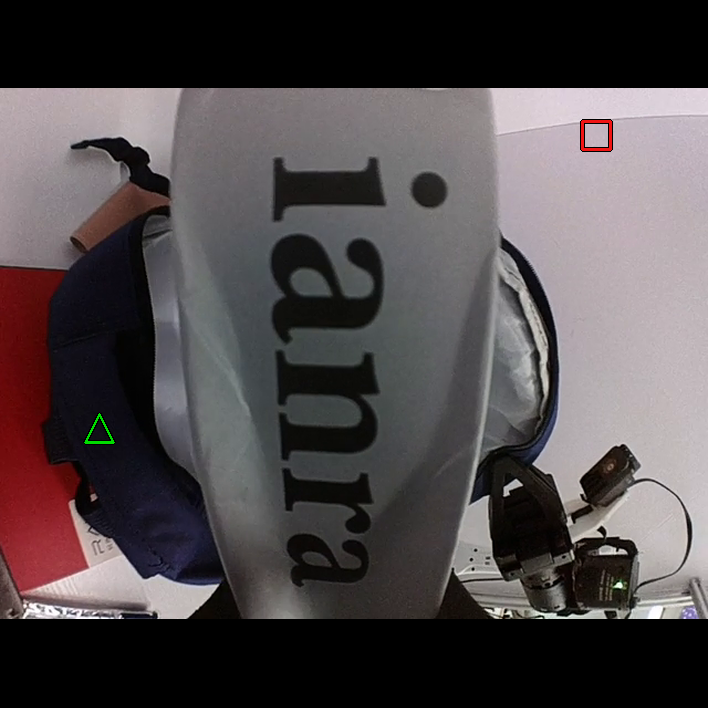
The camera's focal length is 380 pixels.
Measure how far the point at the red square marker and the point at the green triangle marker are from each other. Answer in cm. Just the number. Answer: 87.1
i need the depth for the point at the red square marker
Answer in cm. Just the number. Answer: 55.0
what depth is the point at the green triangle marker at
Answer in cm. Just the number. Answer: 16.6
